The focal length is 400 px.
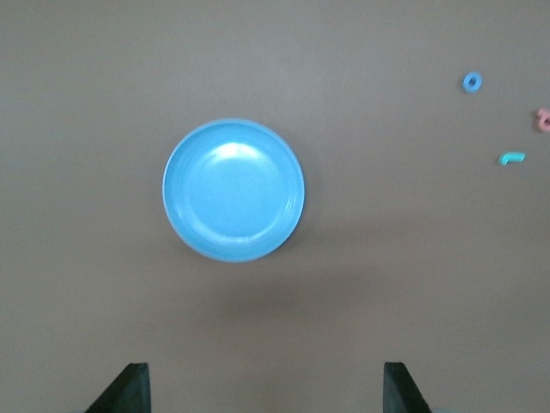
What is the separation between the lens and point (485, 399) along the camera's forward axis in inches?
24.54

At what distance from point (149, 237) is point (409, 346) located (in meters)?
0.437

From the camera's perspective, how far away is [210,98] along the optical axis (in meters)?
0.563

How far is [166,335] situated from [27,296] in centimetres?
21.7

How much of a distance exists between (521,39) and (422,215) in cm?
28.0

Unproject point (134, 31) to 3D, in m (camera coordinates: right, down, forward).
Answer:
(-0.190, -0.237, 0.552)

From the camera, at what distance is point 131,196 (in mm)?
585

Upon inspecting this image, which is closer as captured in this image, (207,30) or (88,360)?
(207,30)

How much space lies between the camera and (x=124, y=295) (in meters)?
0.607

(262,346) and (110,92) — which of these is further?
(262,346)

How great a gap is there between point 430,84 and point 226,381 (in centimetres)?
54.4

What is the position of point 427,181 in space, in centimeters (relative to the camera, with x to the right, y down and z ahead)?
(22.4, -3.6, 57.4)

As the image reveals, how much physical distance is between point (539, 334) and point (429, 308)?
0.188 m

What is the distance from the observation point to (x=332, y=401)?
62.7 centimetres

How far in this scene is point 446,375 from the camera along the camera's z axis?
2.029 ft

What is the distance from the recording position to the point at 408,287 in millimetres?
598

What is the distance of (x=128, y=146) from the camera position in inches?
22.62

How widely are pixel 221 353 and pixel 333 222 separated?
0.882 ft

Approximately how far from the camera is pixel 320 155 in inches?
22.52

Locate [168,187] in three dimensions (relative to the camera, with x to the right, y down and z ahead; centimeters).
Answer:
(-14.9, -2.7, 56.5)

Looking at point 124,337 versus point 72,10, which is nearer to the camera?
point 72,10
